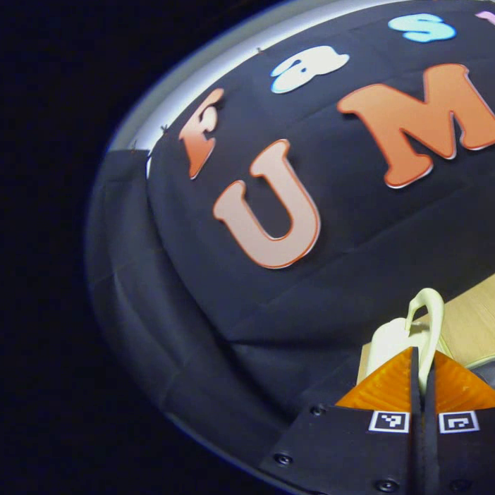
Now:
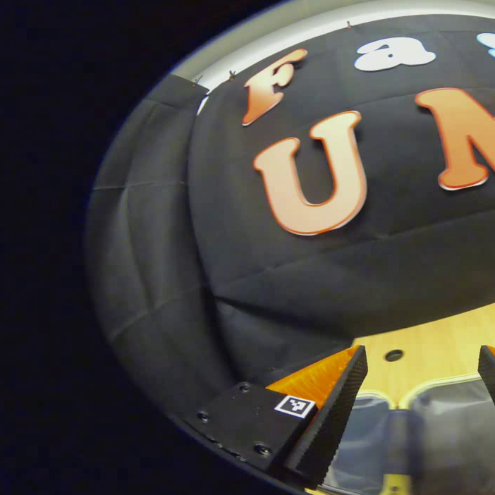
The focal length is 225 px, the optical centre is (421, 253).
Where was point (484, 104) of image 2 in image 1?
[409, 91]
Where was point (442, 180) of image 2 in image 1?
[388, 181]
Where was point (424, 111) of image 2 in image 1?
[350, 117]
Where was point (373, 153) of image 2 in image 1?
[313, 174]
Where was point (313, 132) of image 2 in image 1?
[253, 171]
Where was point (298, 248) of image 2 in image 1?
[281, 280]
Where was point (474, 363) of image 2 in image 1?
[474, 349]
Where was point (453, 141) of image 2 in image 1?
[386, 138]
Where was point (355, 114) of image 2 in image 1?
[284, 142]
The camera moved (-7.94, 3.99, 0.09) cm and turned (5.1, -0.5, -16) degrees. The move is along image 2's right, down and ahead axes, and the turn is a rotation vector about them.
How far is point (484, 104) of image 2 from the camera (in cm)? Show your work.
In image 1: (409, 91)
Lens distortion: too large to triangulate
Estimated depth ≈ 49.8 cm
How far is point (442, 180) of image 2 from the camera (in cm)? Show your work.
In image 1: (388, 181)
Lens distortion: too large to triangulate
Estimated depth ≈ 55.6 cm
